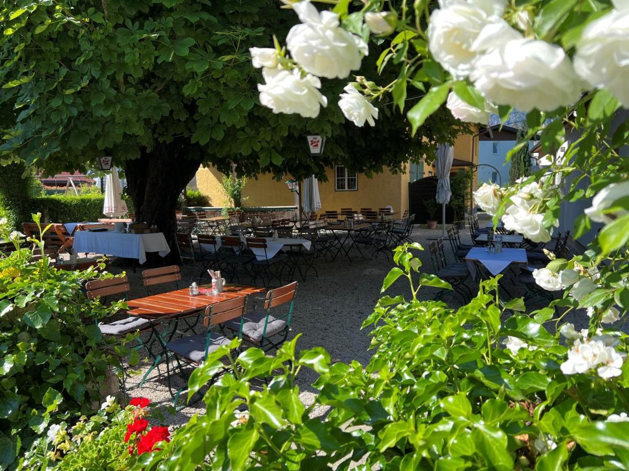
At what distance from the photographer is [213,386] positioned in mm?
1089

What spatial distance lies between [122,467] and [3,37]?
4.94m

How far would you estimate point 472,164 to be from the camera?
18984 mm

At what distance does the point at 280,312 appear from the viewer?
6.86 m

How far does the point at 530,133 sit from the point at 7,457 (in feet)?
8.73

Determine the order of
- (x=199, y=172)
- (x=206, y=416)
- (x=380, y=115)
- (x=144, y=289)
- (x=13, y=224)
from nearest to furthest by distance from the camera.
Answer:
(x=206, y=416)
(x=380, y=115)
(x=144, y=289)
(x=13, y=224)
(x=199, y=172)

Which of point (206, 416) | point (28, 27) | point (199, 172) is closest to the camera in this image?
point (206, 416)

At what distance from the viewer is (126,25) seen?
5012 millimetres

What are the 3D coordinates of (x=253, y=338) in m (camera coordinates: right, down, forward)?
(-0.57, 0.97, 4.52)

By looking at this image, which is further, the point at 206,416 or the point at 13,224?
the point at 13,224

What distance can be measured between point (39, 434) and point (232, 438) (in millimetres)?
1934

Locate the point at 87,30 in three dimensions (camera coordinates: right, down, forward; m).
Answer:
(-2.31, -2.09, 4.89)

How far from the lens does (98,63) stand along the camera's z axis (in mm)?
4797

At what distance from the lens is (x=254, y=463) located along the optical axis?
1.09 meters

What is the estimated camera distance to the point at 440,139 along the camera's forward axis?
932 centimetres

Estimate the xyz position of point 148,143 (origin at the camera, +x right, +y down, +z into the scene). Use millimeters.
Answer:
(-2084, -1156, 6023)

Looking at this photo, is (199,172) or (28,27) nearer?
(28,27)

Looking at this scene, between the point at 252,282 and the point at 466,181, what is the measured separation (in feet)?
41.9

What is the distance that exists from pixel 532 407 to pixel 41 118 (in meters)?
5.29

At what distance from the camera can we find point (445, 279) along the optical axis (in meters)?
7.22

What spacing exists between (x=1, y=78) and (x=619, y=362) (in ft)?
20.2

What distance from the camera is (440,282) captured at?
1660 mm

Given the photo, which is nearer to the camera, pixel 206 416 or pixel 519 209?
pixel 206 416
